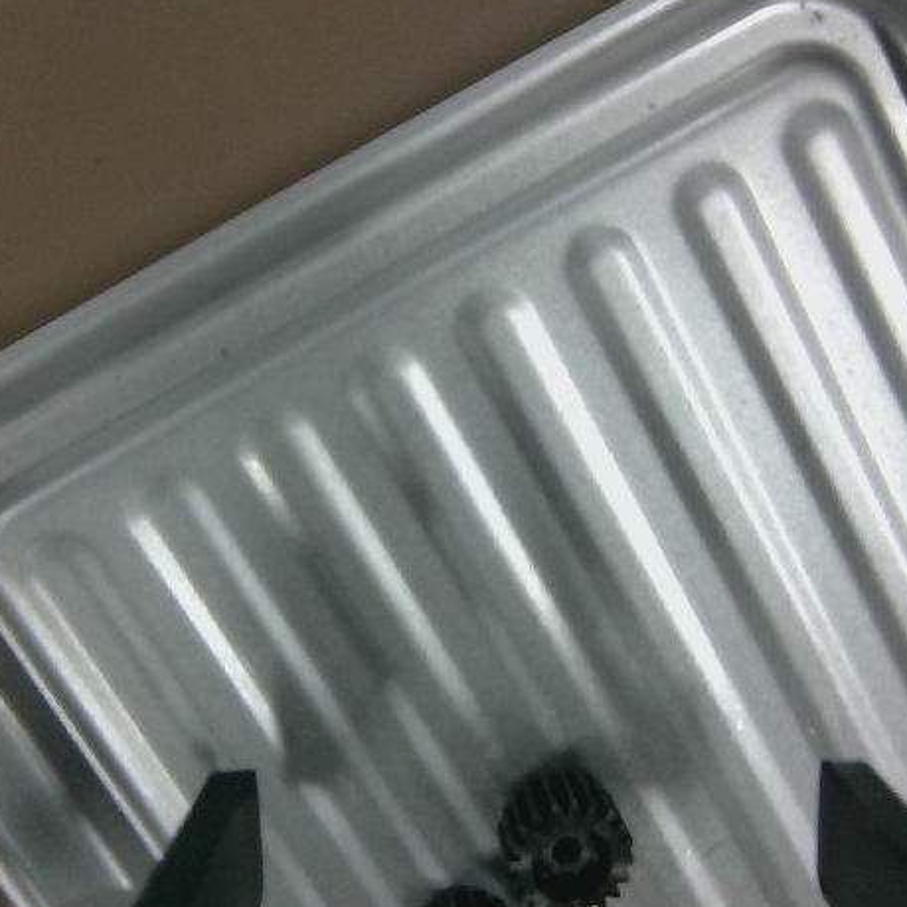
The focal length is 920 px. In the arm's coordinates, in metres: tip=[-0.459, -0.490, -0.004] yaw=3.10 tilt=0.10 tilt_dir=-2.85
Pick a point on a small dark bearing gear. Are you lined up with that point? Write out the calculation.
Small dark bearing gear: at (566, 846)
Spot straight below the gripper: (532, 787)
Offset right in the picture ≈ 0.005 m
Offset up in the picture ≈ -0.010 m
Picture right, in the arm's axes = (cos(yaw), sin(yaw)) = (cos(3.10), sin(3.10)) = (-0.999, 0.042)
Picture up, in the arm's axes = (-sin(yaw), cos(yaw)) = (-0.042, -0.999)
Move = offset right × picture right + offset up × picture up = 0.005 × (-0.999, 0.042) + (-0.010) × (-0.042, -0.999) = (-0.005, 0.010) m
New position = tip + move = (-0.459, -0.490) + (-0.005, 0.010) = (-0.464, -0.480) m
Length of the move = √((-0.005)² + 0.010²) = 0.011 m
Lined up (within 0.02 m)? 0.011 < 0.02, so yes
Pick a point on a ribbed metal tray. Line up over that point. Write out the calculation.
Ribbed metal tray: at (224, 279)
Spot straight below the gripper: (532, 787)
Offset right in the picture ≈ -0.048 m
Offset up in the picture ≈ 0.087 m
Picture right, in the arm's axes = (cos(yaw), sin(yaw)) = (cos(3.10), sin(3.10)) = (-0.999, 0.042)
Picture up, in the arm's axes = (-sin(yaw), cos(yaw)) = (-0.042, -0.999)
Move = offset right × picture right + offset up × picture up = -0.048 × (-0.999, 0.042) + 0.087 × (-0.042, -0.999) = (0.044, -0.089) m
New position = tip + move = (-0.459, -0.490) + (0.044, -0.089) = (-0.415, -0.579) m
Length of the move = √(0.044² + (-0.089)²) = 0.099 m
Already lined up (within 0.02 m)? 0.099 ≥ 0.02, so no
